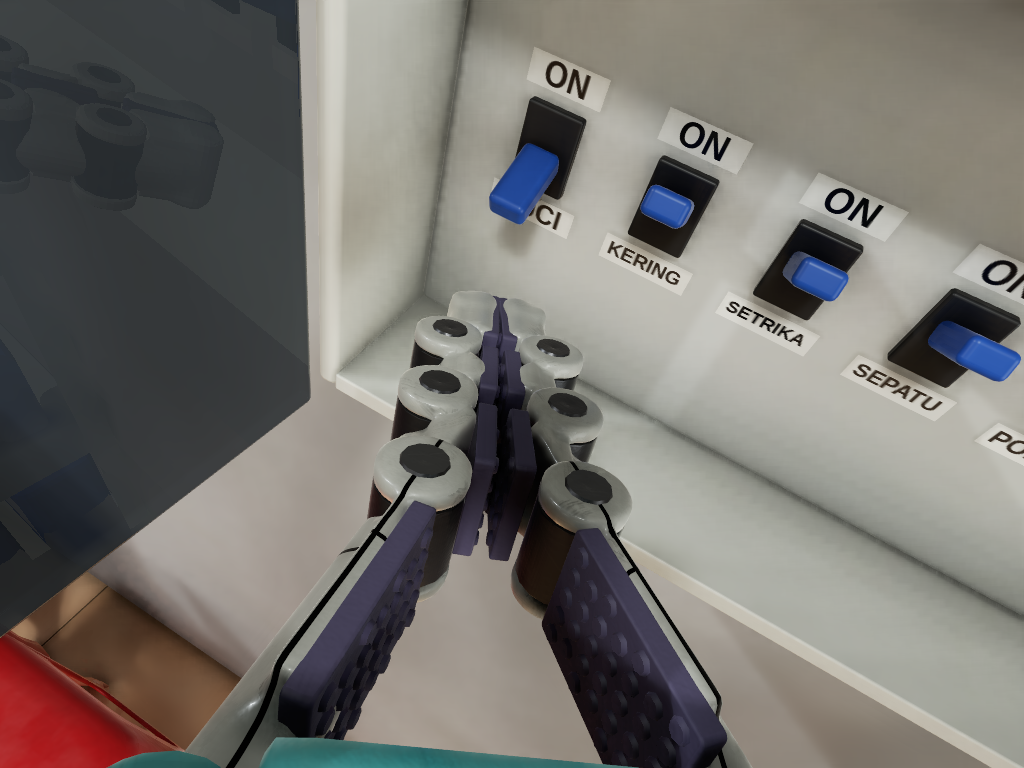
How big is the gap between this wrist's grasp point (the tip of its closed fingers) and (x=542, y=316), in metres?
0.02

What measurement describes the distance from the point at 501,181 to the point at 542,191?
0.01m

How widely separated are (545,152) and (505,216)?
2.3 centimetres

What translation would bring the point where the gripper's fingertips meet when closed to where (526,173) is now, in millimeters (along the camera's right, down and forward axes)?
(9, -57, 27)

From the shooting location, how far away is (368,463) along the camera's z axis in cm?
41.7

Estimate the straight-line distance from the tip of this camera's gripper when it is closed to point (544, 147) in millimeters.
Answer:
75

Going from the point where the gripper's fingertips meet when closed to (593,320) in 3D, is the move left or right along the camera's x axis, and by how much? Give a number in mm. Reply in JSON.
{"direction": "right", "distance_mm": 35}

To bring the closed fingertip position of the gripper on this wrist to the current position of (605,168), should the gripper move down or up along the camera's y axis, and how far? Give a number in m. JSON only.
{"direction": "up", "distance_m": 0.059}

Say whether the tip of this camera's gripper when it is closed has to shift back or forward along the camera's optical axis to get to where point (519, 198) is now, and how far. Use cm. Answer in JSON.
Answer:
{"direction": "forward", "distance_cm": 2.4}

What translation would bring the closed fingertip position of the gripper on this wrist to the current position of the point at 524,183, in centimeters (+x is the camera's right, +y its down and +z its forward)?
(0.9, -5.3, 2.6)

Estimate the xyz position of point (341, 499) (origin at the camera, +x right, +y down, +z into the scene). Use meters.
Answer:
(-0.134, 0.091, 0.471)

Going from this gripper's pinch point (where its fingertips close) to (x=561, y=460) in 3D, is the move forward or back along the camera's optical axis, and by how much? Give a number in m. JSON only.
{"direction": "back", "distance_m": 0.046}

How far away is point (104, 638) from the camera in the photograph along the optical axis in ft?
3.74

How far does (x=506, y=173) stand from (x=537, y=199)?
12 millimetres

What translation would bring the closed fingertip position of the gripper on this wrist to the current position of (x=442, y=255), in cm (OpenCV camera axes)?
(-2.2, -4.4, 8.1)

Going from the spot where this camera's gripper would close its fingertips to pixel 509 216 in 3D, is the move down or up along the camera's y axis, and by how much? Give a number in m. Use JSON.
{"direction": "up", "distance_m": 0.044}

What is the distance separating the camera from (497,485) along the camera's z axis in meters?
0.11

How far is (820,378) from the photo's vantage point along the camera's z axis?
19.0 cm

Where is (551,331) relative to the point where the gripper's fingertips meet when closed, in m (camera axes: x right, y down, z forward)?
(0.020, -0.015, 0.079)

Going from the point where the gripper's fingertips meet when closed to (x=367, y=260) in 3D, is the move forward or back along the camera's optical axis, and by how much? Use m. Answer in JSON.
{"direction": "forward", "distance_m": 0.044}
